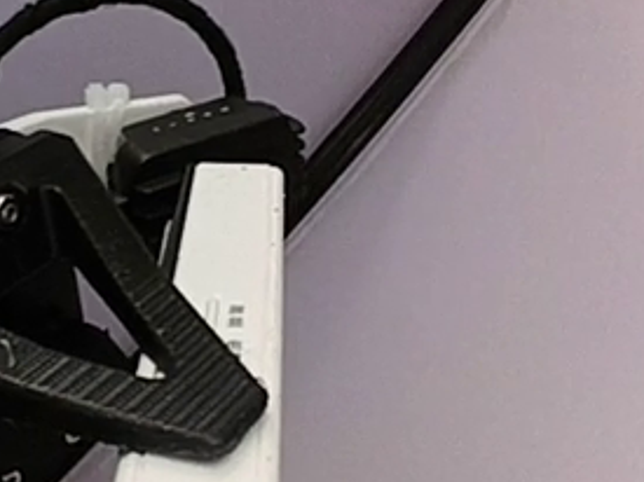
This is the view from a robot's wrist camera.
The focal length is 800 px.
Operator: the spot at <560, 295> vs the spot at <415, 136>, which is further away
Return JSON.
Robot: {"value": "spot at <415, 136>"}
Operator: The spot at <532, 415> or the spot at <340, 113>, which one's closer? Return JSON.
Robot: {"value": "spot at <532, 415>"}
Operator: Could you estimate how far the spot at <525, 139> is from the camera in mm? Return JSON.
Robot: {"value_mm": 810}
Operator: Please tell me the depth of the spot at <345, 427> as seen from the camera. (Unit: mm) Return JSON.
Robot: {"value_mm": 765}
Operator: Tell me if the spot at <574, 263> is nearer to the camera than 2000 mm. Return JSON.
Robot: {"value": true}
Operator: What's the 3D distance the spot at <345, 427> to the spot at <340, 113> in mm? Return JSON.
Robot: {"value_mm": 353}
